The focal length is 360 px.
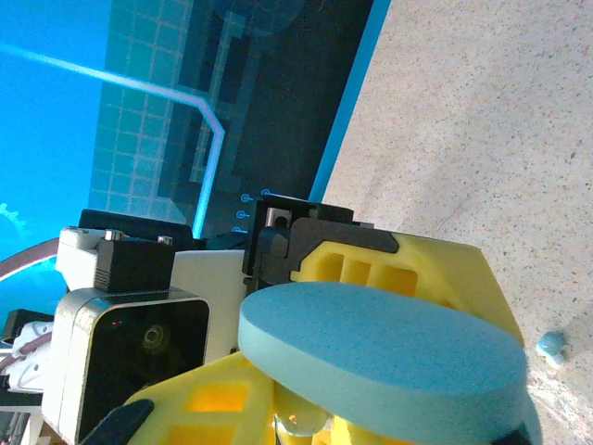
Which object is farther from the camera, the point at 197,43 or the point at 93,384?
the point at 197,43

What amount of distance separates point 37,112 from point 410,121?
1.867 ft

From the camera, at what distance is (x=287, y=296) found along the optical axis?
85 millimetres

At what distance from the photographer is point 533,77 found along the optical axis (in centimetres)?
36.0

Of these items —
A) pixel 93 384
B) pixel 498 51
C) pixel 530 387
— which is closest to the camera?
pixel 93 384

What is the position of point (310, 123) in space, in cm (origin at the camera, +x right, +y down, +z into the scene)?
(2.6, -20.4, 72.3)

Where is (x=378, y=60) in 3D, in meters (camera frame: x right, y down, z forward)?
(0.136, -0.278, 0.607)

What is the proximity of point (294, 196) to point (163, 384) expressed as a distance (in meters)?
0.716

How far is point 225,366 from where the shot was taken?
0.247 feet

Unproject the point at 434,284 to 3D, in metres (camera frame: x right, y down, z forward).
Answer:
(0.035, 0.015, 0.093)

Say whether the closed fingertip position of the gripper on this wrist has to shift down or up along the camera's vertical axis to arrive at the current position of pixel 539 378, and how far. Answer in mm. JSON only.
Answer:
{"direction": "down", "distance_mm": 99}

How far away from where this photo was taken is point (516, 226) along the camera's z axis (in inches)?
13.89

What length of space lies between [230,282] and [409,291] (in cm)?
7.8

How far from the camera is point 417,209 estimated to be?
0.477 m

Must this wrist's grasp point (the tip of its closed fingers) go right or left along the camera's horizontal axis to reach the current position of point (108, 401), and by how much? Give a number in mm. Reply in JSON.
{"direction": "left", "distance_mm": 54}

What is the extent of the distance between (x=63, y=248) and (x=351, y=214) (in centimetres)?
11.5

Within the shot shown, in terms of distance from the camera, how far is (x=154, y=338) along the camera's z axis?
0.109 m

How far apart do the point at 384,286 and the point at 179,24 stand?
2.044 feet

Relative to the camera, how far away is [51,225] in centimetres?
63.5

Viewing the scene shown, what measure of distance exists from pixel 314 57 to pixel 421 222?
1.287 ft

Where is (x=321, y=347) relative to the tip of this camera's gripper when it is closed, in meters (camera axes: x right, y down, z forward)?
(0.003, -0.014, -0.031)

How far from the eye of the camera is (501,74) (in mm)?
392

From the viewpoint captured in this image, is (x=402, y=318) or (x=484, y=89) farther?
(x=484, y=89)

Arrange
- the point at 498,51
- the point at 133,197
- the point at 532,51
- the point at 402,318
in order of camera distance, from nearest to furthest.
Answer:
the point at 402,318 < the point at 532,51 < the point at 498,51 < the point at 133,197

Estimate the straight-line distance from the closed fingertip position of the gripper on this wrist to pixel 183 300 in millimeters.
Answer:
46

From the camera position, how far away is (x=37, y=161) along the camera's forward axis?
23.17 inches

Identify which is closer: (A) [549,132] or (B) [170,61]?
(A) [549,132]
